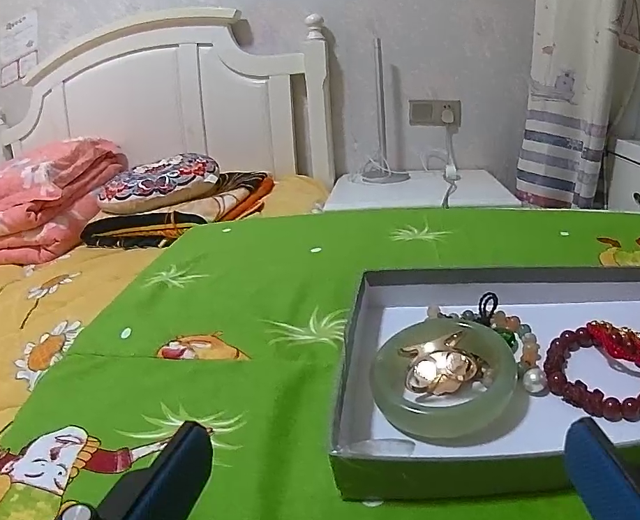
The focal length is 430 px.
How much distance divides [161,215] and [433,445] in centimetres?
100.3

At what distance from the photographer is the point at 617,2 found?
64.9 cm

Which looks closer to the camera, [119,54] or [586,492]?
[586,492]

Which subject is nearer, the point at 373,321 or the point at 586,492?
the point at 586,492

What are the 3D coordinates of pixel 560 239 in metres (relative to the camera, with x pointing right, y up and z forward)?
(0.253, 0.026, 0.408)

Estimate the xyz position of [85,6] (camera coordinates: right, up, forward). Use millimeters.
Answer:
(-992, 1038, 1340)

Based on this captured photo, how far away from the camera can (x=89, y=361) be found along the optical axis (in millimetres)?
299

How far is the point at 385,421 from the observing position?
211 millimetres

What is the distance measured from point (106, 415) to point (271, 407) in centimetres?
11.4

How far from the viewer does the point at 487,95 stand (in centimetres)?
130.4

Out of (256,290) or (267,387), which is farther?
(256,290)

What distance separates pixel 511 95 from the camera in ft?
4.23

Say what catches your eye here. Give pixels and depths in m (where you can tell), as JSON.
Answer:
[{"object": "curtain", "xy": [586, 54]}, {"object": "pale jade bangle", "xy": [444, 382]}, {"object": "dark red bead bracelet", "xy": [607, 371]}, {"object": "white nightstand", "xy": [418, 190], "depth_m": 1.197}, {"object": "shallow grey tray", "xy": [447, 473], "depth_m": 0.151}]

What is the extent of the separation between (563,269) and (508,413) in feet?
0.45

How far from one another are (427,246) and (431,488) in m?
0.29

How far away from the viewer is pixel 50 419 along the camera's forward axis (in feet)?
0.79

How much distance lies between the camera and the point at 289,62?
132.1 cm

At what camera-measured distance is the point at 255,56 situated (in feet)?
4.37
